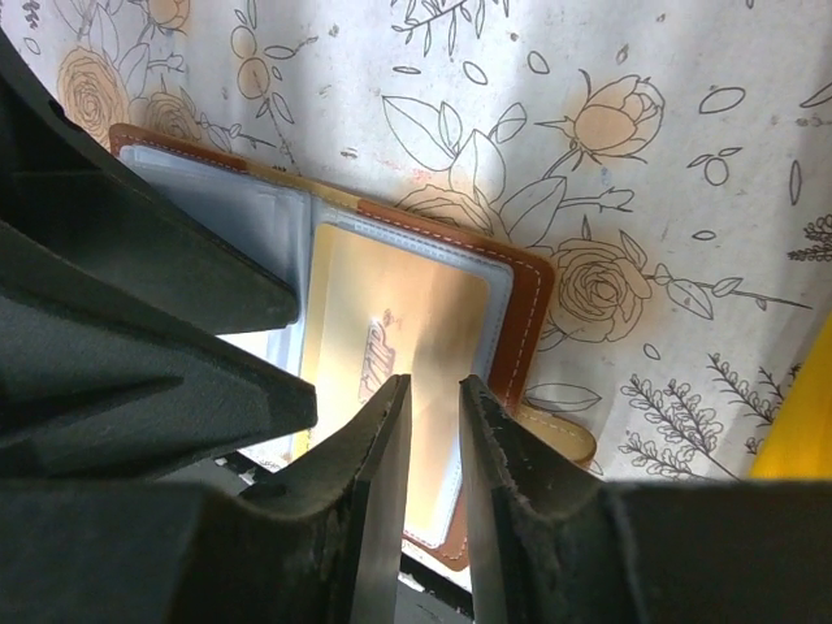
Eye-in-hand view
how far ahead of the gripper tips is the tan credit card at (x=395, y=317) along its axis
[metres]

Approximately 0.020 metres.

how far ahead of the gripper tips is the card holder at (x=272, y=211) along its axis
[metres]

Approximately 0.049 metres.

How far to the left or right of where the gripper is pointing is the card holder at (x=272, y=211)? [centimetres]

Approximately 4.8 centimetres left.

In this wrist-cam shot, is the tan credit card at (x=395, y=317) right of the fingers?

No.

